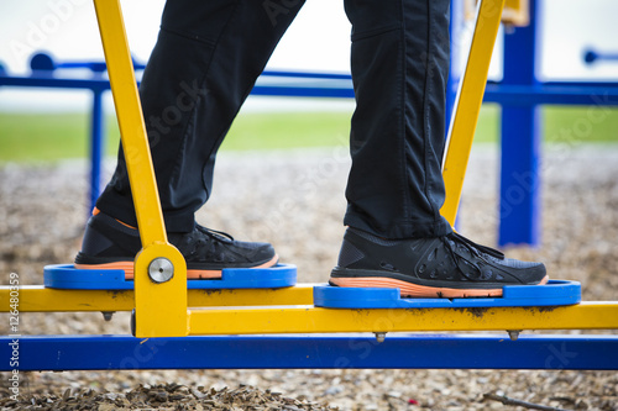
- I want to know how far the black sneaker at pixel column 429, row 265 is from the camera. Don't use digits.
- one hundred thirty-nine centimetres
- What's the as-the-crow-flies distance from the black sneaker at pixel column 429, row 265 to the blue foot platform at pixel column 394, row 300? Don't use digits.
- seven centimetres
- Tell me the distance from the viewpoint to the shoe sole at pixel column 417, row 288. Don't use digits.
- one hundred thirty-nine centimetres
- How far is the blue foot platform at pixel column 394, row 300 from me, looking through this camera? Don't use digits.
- one hundred thirty-six centimetres
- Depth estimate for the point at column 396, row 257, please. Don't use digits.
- one hundred thirty-eight centimetres
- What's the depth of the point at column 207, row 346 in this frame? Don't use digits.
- one hundred forty-nine centimetres
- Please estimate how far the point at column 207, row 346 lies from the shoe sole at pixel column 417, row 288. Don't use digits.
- thirty-three centimetres
